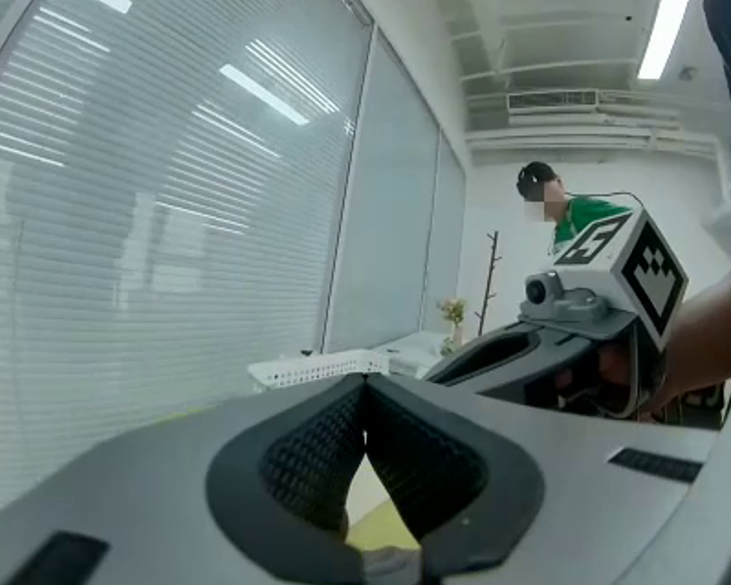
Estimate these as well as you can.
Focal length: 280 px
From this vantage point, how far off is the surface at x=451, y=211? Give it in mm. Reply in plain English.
The distance from the camera to the surface at x=451, y=211 is 2357 mm.

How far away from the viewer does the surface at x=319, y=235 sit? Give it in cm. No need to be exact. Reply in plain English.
From the lens, the surface at x=319, y=235 is about 99 cm away.

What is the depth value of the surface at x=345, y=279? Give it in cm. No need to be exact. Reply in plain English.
The estimated depth of the surface at x=345, y=279 from the camera is 114 cm.

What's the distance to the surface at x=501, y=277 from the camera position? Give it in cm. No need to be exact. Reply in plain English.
Measured from the camera, the surface at x=501, y=277 is 279 cm away.

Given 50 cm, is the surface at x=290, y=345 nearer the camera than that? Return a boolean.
false

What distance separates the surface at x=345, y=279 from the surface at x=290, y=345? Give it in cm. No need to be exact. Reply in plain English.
The straight-line distance between the surface at x=345, y=279 and the surface at x=290, y=345 is 35 cm.

